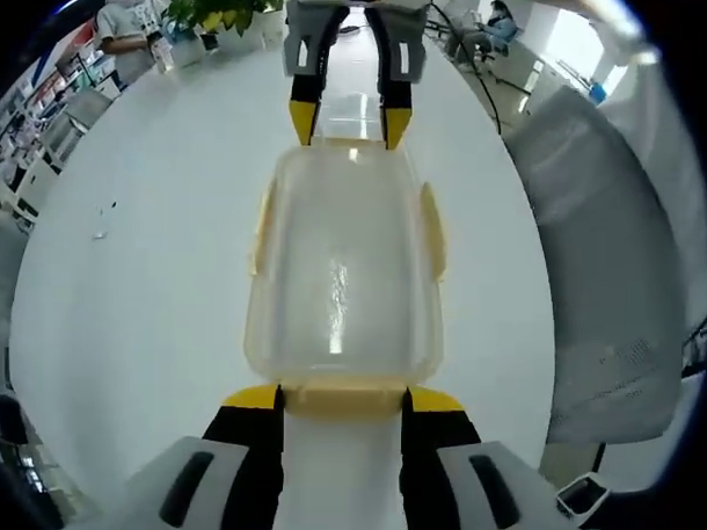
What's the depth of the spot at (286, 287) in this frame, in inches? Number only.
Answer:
7.3
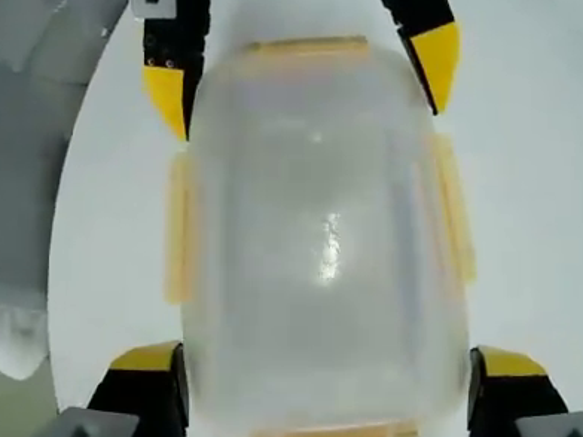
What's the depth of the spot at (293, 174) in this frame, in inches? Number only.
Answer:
6.4
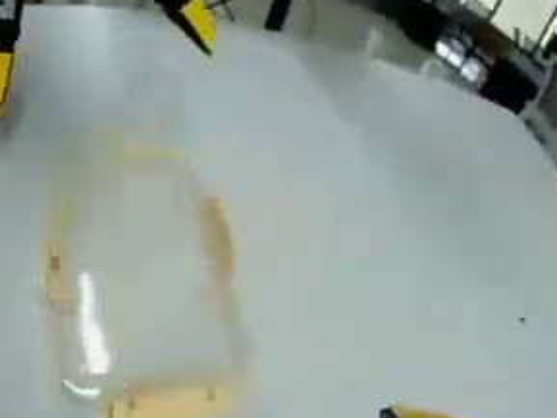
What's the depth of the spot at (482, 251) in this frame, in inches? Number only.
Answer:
16.1
